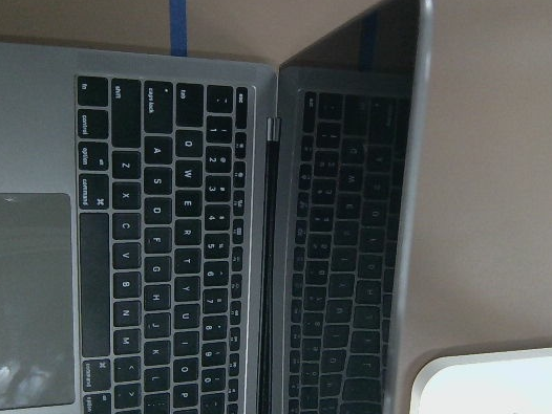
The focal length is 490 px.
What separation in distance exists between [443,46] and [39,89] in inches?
10.30

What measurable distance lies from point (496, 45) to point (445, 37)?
42mm

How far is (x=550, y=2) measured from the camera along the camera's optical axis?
0.346m

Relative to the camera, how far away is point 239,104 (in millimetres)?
311

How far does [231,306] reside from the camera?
0.335 meters

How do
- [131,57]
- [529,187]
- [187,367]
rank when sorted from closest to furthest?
[131,57] → [187,367] → [529,187]

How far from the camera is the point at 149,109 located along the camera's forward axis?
0.297 metres

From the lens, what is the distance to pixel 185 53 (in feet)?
0.984

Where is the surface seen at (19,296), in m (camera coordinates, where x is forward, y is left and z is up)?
(0.305, 0.156, -0.054)

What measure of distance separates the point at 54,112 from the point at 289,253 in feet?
0.536

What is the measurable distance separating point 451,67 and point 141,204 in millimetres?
233

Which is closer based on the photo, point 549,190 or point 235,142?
point 235,142

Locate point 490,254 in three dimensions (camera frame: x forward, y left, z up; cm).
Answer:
(37.4, -16.7, -3.7)

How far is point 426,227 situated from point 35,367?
280mm

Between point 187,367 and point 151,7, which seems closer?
point 151,7

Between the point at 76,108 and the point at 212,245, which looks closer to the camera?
the point at 76,108

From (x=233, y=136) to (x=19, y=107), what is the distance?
0.404 feet

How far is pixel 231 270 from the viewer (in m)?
0.331

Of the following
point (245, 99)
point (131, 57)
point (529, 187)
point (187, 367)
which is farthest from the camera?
point (529, 187)

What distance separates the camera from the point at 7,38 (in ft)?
0.913

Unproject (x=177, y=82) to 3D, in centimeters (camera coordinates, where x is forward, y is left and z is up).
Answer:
(29.9, 6.0, 7.6)

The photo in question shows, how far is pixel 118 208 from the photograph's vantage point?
1.004ft

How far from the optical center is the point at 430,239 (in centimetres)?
36.0
